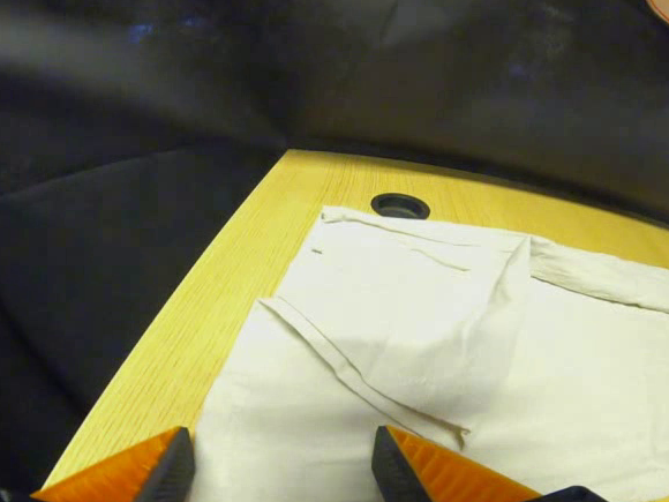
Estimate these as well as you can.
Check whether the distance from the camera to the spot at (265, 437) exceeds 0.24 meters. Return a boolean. false
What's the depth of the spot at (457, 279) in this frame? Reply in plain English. Roughly 0.242 meters from the viewpoint.
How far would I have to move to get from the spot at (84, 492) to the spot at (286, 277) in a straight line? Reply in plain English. Around 0.187 meters, point to point.
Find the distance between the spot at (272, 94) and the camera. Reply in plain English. The depth is 0.361 meters.
